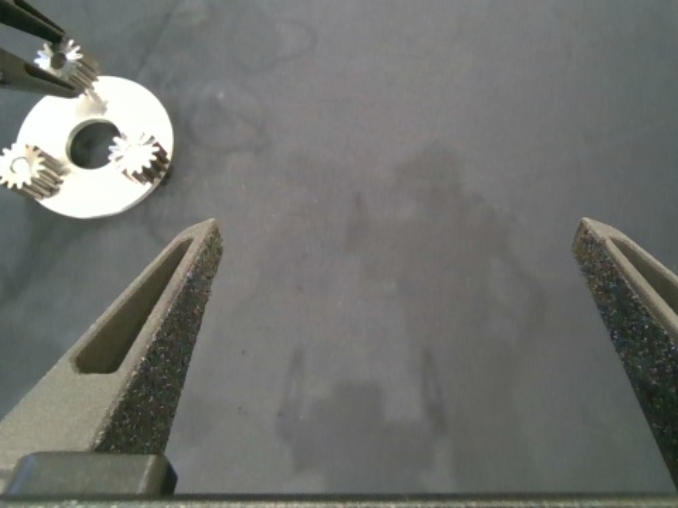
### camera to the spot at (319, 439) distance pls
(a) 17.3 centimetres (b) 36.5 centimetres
b

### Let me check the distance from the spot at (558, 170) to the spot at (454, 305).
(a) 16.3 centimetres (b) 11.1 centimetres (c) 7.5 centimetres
a

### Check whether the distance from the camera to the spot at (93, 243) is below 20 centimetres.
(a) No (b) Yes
a

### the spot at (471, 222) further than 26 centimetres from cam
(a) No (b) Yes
b

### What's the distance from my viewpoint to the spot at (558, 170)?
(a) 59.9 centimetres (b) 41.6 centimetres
b

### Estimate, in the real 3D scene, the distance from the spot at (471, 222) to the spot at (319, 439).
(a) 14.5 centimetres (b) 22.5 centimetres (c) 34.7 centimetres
b

